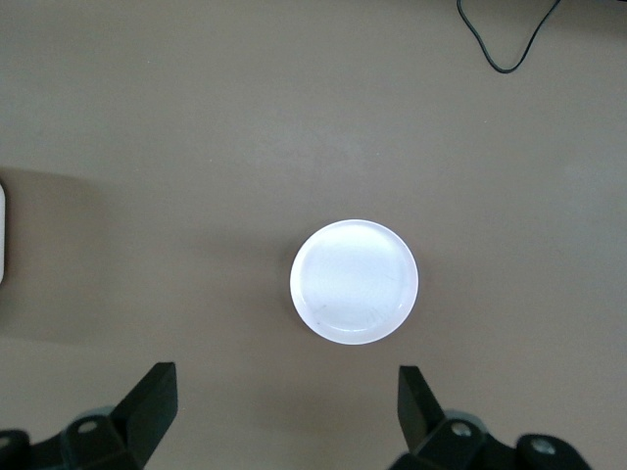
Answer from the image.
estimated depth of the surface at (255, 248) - 565 mm.
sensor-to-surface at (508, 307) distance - 569 mm.
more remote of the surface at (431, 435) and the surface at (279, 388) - The surface at (279, 388).
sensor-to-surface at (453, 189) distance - 551 mm.
